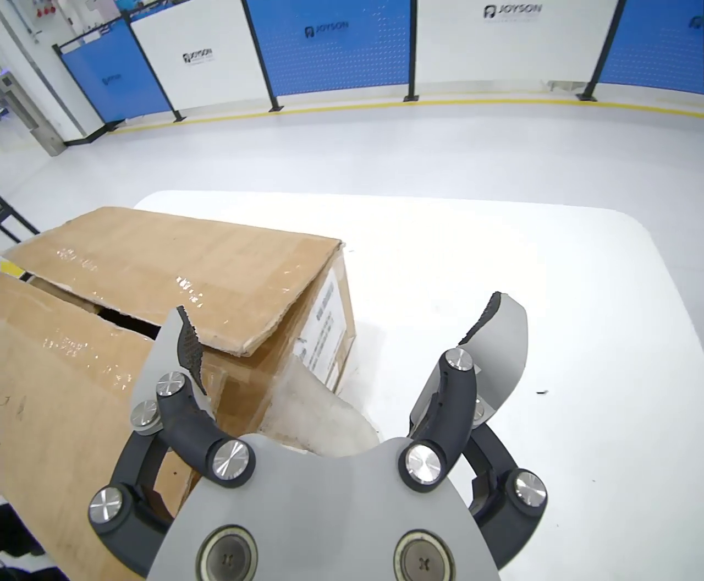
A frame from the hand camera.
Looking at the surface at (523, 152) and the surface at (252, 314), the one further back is the surface at (523, 152).
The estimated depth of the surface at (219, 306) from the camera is 0.165 meters.
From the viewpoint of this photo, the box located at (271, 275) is 0.191 meters away.
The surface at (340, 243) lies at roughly 0.214 meters from the camera.
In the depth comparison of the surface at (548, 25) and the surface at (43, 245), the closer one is the surface at (43, 245).
